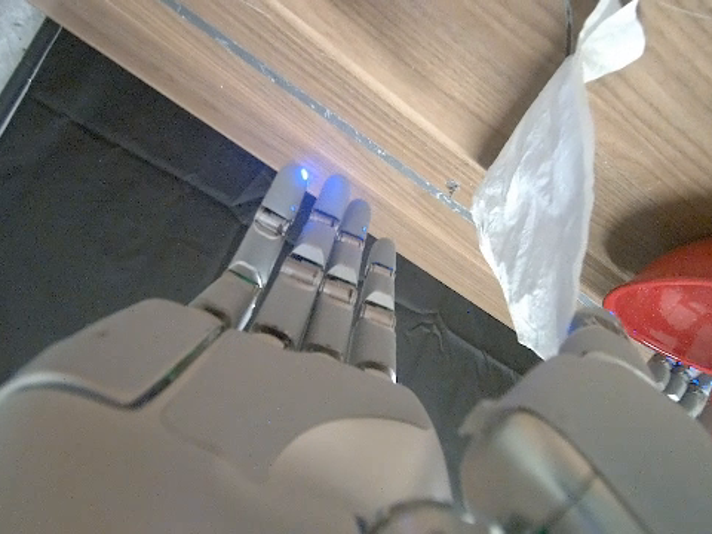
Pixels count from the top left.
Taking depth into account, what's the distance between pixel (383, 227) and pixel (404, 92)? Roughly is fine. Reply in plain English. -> The vector from pixel (383, 227) to pixel (404, 92) has a length of 0.30 m.
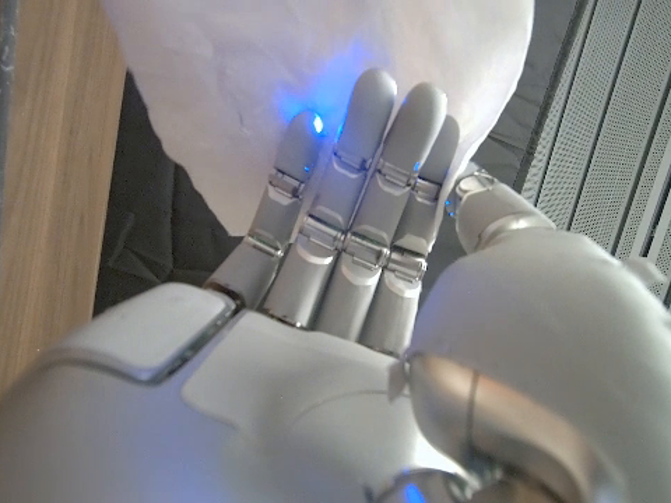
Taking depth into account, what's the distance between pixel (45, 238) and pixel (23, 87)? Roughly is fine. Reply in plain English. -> The vector from pixel (45, 238) to pixel (23, 87) has a length of 0.15 m.
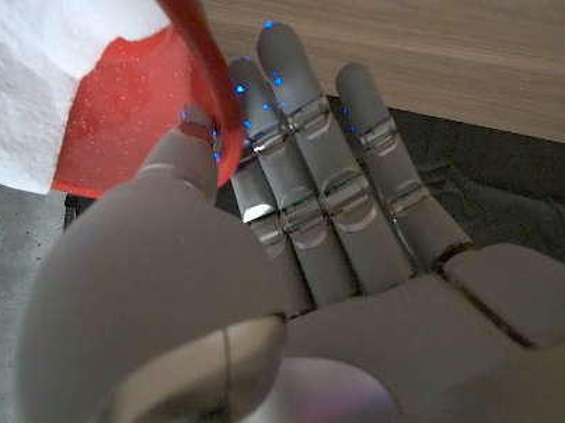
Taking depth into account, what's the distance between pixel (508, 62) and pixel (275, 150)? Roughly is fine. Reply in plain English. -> The vector from pixel (508, 62) to pixel (275, 150) has a length of 0.25 m.
